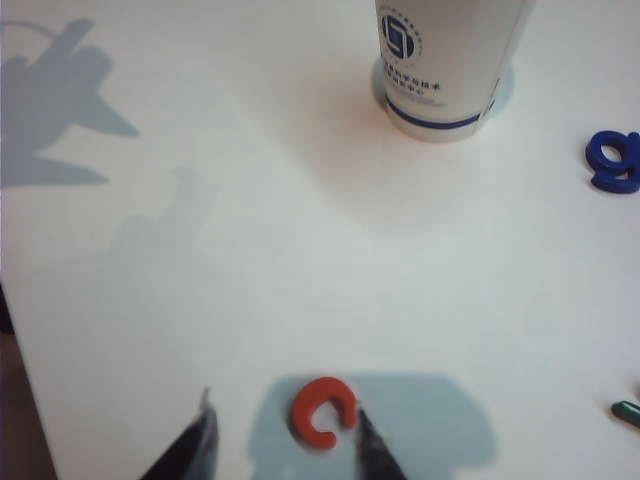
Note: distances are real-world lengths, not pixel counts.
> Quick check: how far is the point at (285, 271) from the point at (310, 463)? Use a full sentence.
The actual distance between the point at (285, 271) and the point at (310, 463) is close to 76 mm.
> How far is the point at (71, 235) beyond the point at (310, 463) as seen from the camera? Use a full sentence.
The distance from the camera to the point at (71, 235) exceeds that to the point at (310, 463) by 60 mm.
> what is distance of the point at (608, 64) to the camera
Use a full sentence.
Along the camera's viewing axis, the point at (608, 64) is 239 mm out.
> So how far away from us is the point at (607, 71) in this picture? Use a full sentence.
The distance between the lens and the point at (607, 71) is 237 mm.
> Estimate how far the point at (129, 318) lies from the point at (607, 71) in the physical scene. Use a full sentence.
Going straight from the point at (607, 71) to the point at (129, 318) covers 263 mm.
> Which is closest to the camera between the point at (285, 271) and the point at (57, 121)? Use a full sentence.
In the depth comparison of the point at (285, 271) and the point at (57, 121), the closer one is the point at (285, 271).
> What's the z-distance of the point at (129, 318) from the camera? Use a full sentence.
The range from the camera to the point at (129, 318) is 194 mm.
